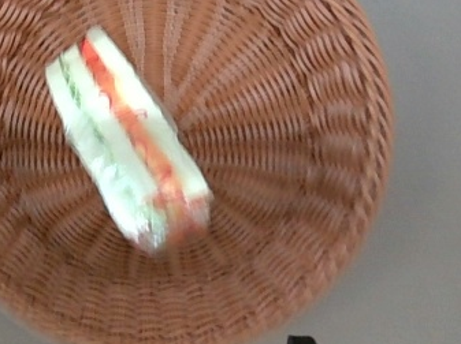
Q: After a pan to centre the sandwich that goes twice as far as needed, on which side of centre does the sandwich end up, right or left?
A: right
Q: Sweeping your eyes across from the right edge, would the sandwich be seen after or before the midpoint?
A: after
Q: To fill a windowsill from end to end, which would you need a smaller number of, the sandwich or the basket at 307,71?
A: the basket
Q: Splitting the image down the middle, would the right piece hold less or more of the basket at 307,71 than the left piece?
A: more
